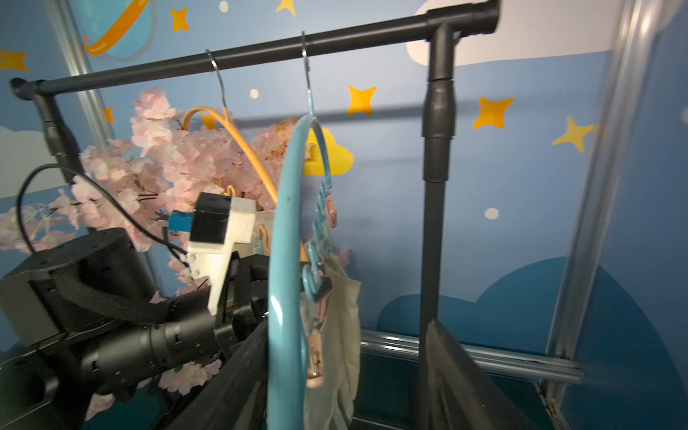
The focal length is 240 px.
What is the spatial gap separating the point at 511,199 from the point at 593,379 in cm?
34.9

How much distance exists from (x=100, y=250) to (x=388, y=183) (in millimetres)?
466

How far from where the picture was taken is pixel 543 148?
45.3cm

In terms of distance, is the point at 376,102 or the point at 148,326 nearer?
the point at 148,326

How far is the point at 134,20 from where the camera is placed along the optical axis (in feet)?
1.901

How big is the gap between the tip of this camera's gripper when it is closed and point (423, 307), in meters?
0.238

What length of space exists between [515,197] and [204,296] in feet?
1.823

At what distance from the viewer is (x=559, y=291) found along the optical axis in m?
0.518

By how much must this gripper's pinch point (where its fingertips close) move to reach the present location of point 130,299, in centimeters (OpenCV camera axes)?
(-17.0, 2.0, 9.6)

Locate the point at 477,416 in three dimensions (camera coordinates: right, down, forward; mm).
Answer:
(36, 53, 65)

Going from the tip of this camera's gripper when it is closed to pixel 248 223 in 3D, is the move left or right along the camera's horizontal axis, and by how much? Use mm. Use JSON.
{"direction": "left", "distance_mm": 80}

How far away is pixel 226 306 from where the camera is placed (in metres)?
0.214

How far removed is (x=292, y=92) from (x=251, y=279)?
16.70 inches

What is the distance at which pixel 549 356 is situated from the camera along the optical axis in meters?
0.555

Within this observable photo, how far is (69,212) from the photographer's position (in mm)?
367

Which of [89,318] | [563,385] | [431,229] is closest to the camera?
[89,318]

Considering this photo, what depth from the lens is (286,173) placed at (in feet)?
0.388

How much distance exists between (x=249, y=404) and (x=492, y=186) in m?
0.545

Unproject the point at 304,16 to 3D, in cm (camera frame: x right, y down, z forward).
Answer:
(-7.9, -34.4, 47.6)

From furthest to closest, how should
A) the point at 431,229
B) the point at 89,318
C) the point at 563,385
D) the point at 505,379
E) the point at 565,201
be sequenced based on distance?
1. the point at 505,379
2. the point at 563,385
3. the point at 565,201
4. the point at 431,229
5. the point at 89,318

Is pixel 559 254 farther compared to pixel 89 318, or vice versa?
pixel 559 254

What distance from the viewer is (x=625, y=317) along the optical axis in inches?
15.40

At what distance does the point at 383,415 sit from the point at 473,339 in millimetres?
278

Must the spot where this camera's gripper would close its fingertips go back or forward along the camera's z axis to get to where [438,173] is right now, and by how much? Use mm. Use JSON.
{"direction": "forward", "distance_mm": 144}

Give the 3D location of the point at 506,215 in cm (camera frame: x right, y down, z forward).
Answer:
(34.1, 2.4, 50.4)

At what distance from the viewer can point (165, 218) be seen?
460 millimetres

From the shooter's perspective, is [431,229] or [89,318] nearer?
[89,318]
